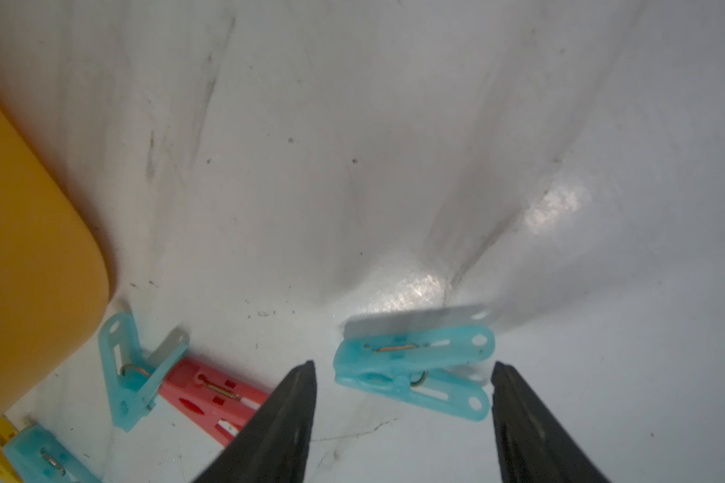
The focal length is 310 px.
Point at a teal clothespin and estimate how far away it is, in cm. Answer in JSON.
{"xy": [133, 380], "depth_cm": 13.1}
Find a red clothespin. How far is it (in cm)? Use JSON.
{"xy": [213, 399], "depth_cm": 12.6}
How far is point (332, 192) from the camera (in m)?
0.10
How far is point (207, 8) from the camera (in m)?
0.08
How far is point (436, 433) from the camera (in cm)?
12.9
